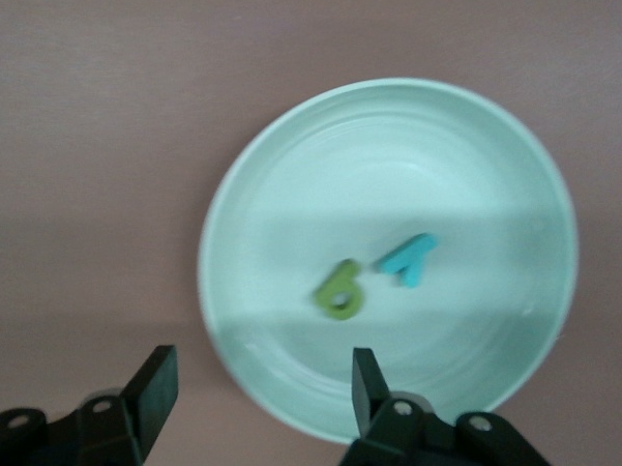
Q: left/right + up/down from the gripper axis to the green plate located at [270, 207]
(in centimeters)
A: left by 0.1 centimeters and up by 5.9 centimeters
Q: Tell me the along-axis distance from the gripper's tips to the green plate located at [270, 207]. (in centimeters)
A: roughly 6.3 centimeters
